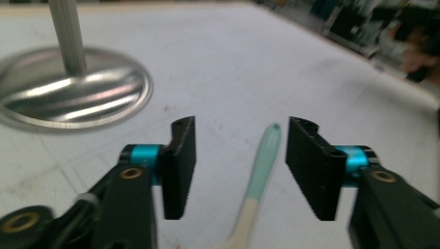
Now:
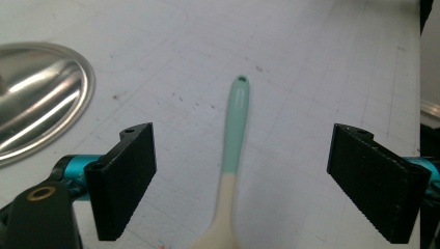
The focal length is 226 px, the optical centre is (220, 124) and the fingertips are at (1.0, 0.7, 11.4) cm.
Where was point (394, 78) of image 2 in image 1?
[413, 167]
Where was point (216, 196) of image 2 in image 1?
[236, 216]
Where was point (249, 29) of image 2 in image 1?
[288, 90]
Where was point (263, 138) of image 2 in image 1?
[286, 180]
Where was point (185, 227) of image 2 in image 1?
[202, 236]
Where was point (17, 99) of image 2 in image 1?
[92, 85]
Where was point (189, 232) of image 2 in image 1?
[205, 241]
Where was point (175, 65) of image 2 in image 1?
[221, 100]
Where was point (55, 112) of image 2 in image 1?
[117, 105]
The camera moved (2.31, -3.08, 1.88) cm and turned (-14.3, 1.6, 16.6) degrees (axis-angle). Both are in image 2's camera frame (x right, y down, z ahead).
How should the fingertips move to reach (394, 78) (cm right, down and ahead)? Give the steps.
In image 1: (413, 167)
Lens distortion: small
With the camera's turn undone = (413, 167) rotated by (14.3, -1.6, -16.6) degrees = (401, 55)
Shift in y = 55 − 78 = -23 px
Pixels from centre = 55 − 124 = -69 px
Depth = (focal length × move down − pixels from centre × move ahead) / shift = (226 × (-3.08) − (-69) × 1.88) / (-23) = (-696.08 − (-129.72)) / (-23) = -566.36 / (-23) = 24.6 cm
Right of the camera ≈ 19.2 cm
Down from the camera ≈ -5.1 cm
From the fingertips = (right, down, depth) − fingertips = (19.2, -5.1, 24.6) − (1.0, 0.7, 11.4) = (18.2, -5.8, 13.2) cm
Between the fingers? no
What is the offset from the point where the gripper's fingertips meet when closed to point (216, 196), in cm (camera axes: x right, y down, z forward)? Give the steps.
In image 1: (236, 216)
Lens distortion: small
With the camera's turn undone = (236, 216) rotated by (14.3, -1.6, -16.6) degrees = (245, 149)
Shift in y = 149 − 196 = -47 px
Pixels from centre = 149 − 124 = 25 px
Depth = (focal length × move down − pixels from centre × move ahead) / shift = (226 × (-3.08) − 25 × 1.88) / (-47) = (-696.08 − 47) / (-47) = -743.08 / (-47) = 15.8 cm
Right of the camera = (x − centre x) × depth / focal length = (216 − 220) × 15.8 / 226 = -0.3 cm
Down from the camera = (y − centre y) × depth / focal length = (196 − 124) × 15.8 / 226 = 5.0 cm
From the fingertips = (right, down, depth) − fingertips = (-0.3, 5.0, 15.8) − (1.0, 0.7, 11.4) = (-1.3, 4.3, 4.4) cm
Between the fingers? no
